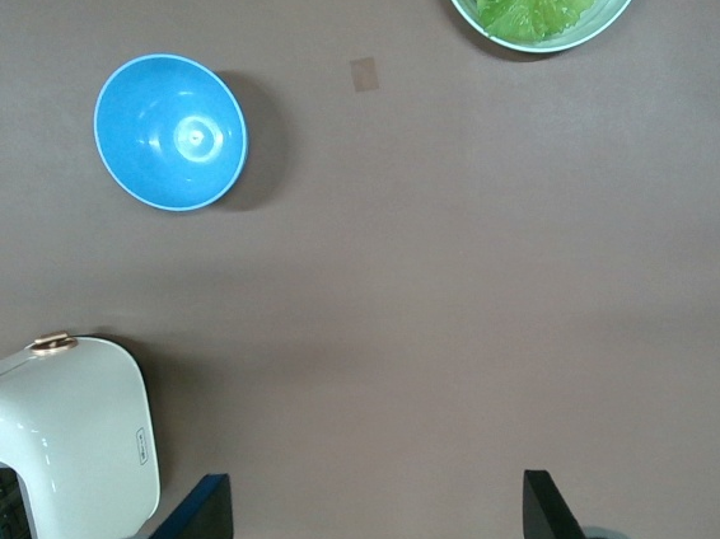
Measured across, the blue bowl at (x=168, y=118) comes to 13.4 cm.
